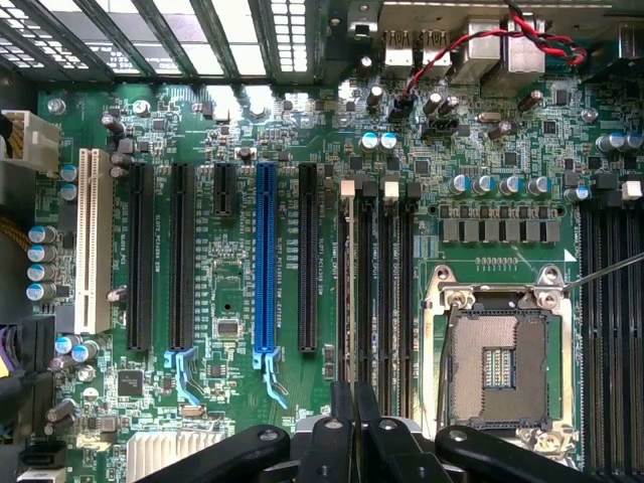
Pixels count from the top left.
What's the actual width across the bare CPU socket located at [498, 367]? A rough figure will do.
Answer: Roughly 2 in.
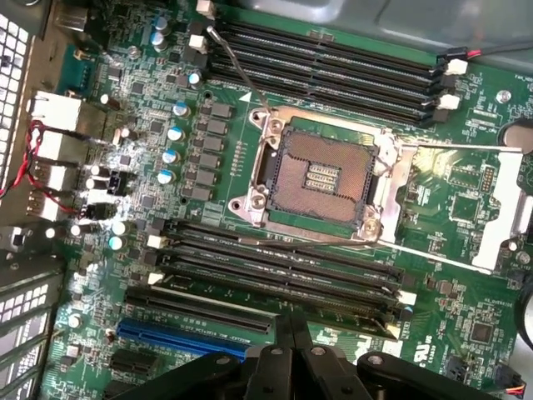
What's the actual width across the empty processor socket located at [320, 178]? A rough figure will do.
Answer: Roughly 2 in.
